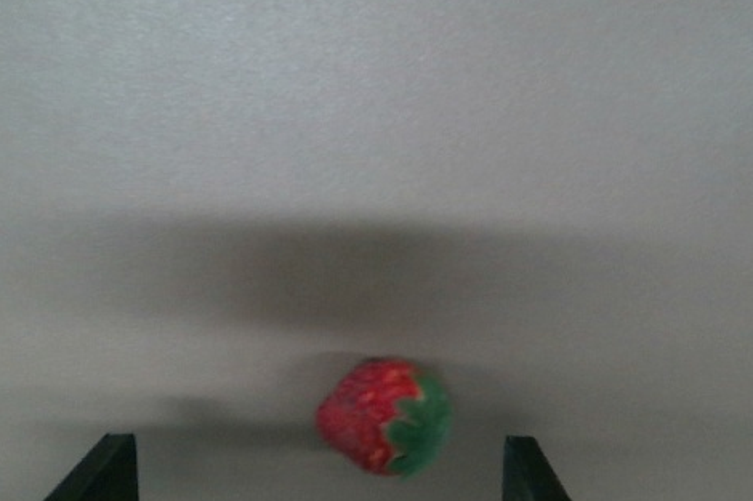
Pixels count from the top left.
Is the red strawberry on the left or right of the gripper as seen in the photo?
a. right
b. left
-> a
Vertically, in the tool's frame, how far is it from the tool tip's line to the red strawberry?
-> Up: 0.005 m
